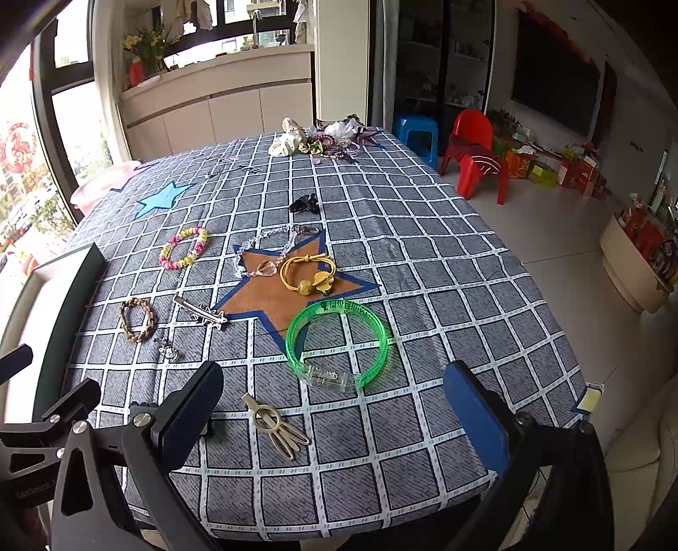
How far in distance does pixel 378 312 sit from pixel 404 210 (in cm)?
17.6

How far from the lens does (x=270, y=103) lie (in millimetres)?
1139

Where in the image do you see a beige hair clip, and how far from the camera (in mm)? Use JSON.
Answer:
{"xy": [276, 426], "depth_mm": 155}

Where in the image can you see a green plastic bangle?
(338, 343)

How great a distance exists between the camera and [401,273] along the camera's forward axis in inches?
9.87

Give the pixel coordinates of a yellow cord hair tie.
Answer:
(309, 272)

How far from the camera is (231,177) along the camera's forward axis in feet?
1.337

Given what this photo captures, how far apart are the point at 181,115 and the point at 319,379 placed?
62.64 inches

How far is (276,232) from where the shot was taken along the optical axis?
292mm

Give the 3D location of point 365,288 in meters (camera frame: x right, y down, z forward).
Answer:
(0.031, -0.002, 0.239)

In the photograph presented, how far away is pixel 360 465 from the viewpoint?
14.1cm

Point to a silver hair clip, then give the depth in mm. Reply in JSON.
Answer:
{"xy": [201, 313], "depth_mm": 215}

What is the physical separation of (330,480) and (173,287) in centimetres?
23.3

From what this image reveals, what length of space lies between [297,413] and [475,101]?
234.9 cm

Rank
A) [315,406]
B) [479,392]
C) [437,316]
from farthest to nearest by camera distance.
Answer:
[437,316] → [315,406] → [479,392]

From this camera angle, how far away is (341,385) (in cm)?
17.8

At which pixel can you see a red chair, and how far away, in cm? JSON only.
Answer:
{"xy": [476, 154], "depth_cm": 123.3}

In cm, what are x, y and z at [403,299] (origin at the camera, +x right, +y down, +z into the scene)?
(6.5, 0.9, 22.9)

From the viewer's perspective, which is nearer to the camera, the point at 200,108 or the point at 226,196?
the point at 226,196

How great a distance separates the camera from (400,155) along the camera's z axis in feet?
1.559

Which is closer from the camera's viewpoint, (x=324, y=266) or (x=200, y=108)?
(x=324, y=266)

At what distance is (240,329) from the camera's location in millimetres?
210
